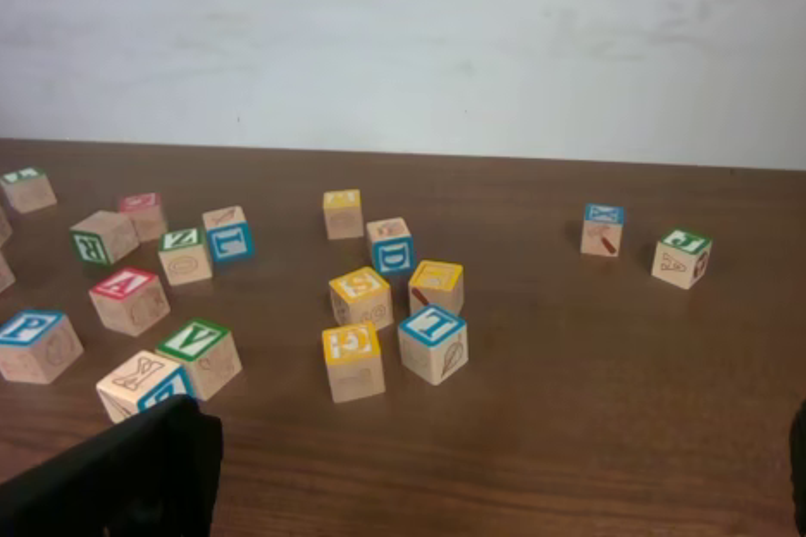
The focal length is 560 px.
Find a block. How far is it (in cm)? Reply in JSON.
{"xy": [37, 348], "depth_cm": 32.4}
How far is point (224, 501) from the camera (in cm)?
26.8
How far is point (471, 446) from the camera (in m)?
0.296
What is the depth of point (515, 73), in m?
0.581
